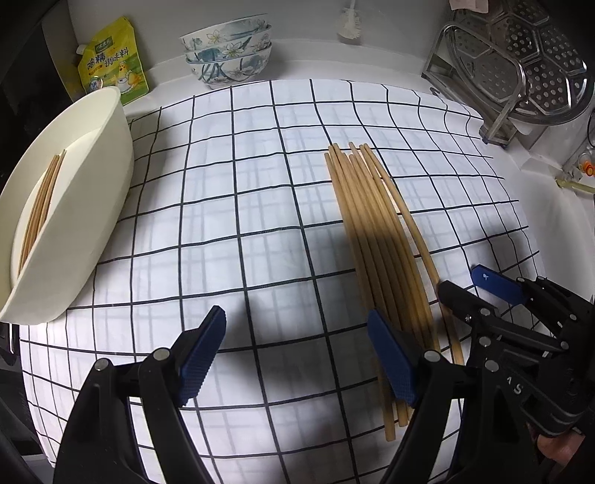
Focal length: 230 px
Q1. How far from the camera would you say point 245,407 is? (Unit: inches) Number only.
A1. 4.6

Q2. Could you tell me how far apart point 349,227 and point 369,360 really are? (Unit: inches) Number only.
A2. 3.8

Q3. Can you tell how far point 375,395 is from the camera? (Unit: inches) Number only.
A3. 4.8

